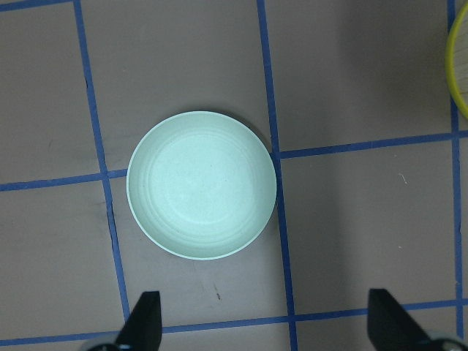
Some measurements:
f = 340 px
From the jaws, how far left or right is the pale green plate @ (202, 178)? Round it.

The arm's lateral step to align the jaws with the pale green plate @ (202, 178) is 6cm left.

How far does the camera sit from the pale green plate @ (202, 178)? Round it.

The distance from the camera to the pale green plate @ (202, 178) comes out to 47cm.

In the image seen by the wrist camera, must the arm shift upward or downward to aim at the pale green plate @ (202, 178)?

To aim directly at the pale green plate @ (202, 178), the end effector must shift, in its own camera frame, up.

